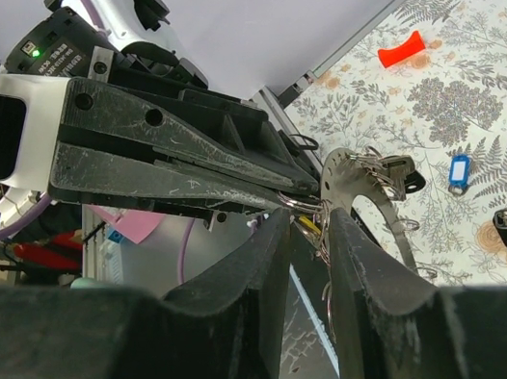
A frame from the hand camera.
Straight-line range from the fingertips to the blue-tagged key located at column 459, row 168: 44 centimetres.
